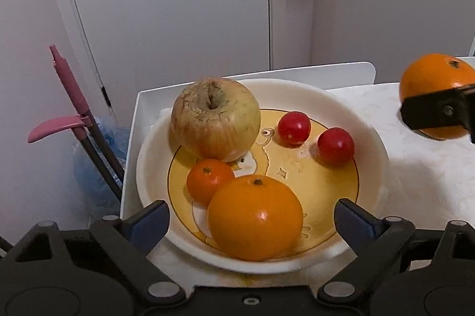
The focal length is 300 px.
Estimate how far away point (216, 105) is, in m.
0.225
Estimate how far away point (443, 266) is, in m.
0.061
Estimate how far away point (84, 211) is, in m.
0.938
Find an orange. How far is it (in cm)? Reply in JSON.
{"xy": [254, 213], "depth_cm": 16.5}
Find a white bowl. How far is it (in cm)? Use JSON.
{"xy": [276, 96], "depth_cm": 30.3}
